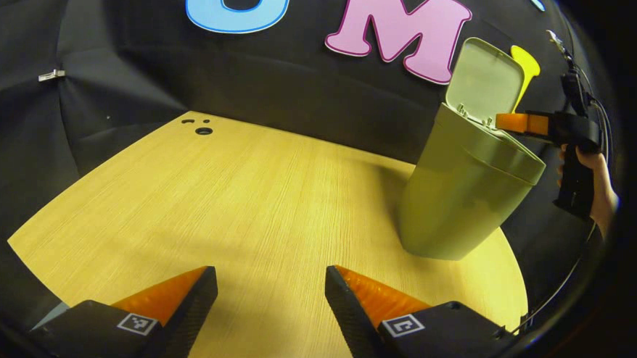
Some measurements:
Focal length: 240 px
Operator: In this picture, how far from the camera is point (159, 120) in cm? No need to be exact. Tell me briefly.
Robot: 66 cm or so.
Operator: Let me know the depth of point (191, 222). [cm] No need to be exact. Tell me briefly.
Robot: 35 cm from the camera.
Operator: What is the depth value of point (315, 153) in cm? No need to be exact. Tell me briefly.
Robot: The depth is 70 cm.
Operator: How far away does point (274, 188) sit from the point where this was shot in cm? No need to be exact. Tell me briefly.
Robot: 50 cm from the camera.
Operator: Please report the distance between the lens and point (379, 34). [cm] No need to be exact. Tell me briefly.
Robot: Around 46 cm.
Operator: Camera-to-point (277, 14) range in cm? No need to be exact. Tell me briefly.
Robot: 43 cm.
